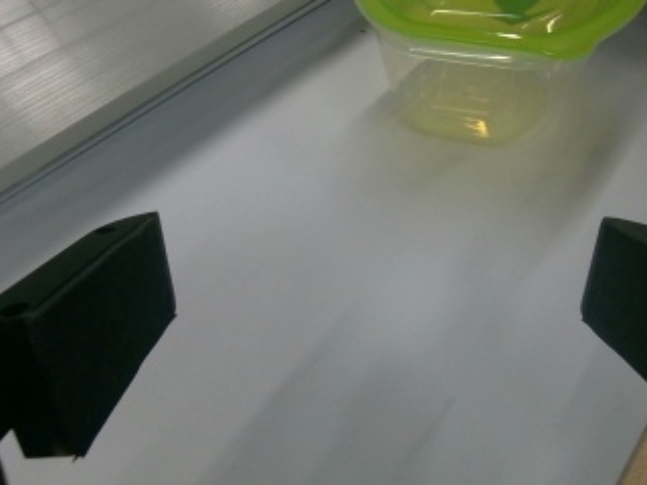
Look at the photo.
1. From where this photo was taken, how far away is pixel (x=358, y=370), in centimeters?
roughly 13.6 centimeters
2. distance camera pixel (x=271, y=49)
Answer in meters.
roughly 0.247 meters
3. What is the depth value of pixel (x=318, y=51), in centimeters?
roughly 24.1 centimeters
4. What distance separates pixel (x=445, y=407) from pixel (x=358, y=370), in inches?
roughly 1.1 inches
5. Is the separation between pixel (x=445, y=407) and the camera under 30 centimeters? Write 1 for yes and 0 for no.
1
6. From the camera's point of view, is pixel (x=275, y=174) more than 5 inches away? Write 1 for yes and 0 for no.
1
